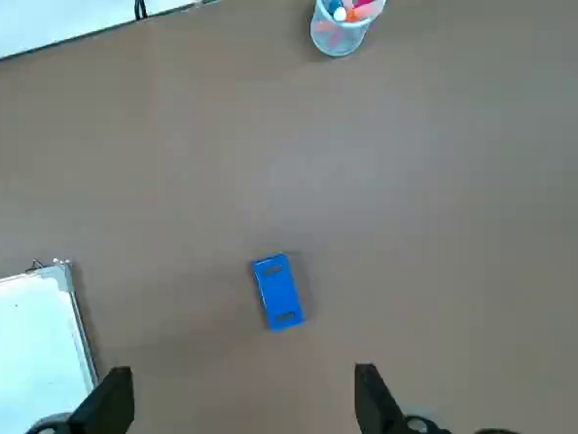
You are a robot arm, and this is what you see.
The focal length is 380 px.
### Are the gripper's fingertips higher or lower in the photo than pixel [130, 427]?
In the photo, the gripper's fingertips appear higher than pixel [130, 427].

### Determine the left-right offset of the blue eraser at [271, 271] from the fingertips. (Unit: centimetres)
1.3 cm right.

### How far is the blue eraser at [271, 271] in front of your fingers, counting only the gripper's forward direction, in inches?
Around 15.6 in to go.

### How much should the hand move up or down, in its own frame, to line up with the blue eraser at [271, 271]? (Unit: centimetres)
Go 4.5 cm down.

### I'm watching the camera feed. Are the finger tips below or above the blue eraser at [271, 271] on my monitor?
The finger tips appear below the blue eraser at [271, 271] in the picture.

